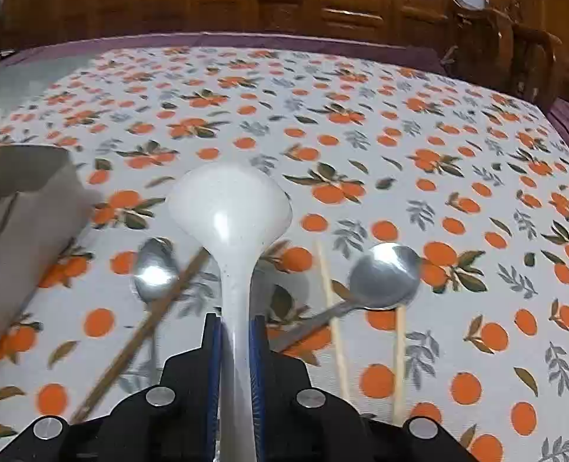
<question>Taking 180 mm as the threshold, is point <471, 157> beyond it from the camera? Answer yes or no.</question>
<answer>yes</answer>
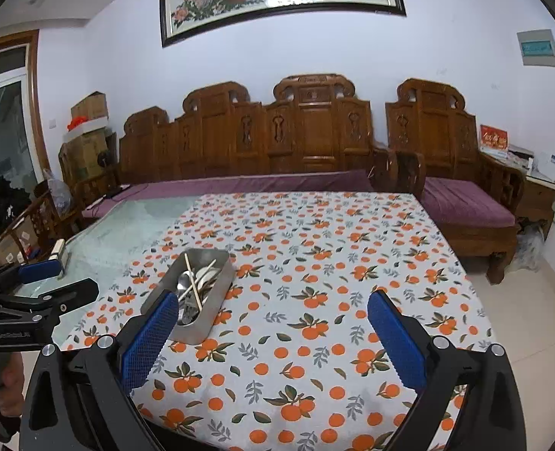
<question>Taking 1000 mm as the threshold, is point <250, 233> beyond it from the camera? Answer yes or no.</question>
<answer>no</answer>
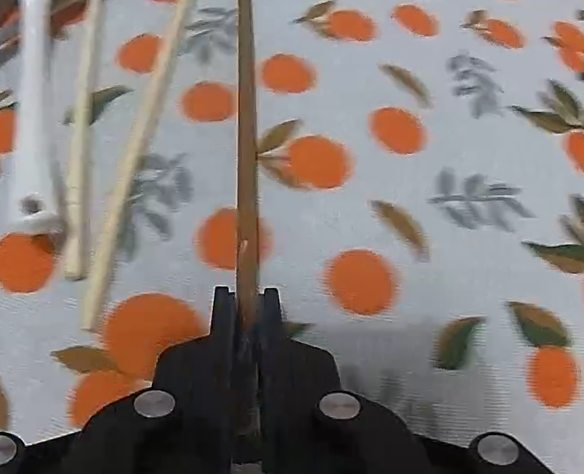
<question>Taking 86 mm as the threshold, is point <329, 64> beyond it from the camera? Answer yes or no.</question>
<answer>yes</answer>
